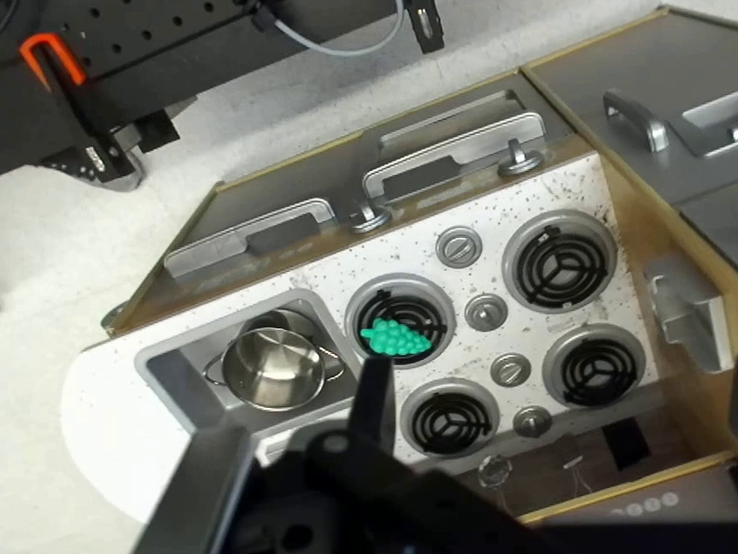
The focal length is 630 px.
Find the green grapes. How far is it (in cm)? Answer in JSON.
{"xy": [395, 336], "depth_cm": 71.4}
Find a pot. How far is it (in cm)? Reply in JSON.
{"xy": [273, 368], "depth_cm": 80.6}
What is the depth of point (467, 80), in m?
1.165
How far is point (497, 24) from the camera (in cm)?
112.1
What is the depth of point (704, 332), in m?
0.465
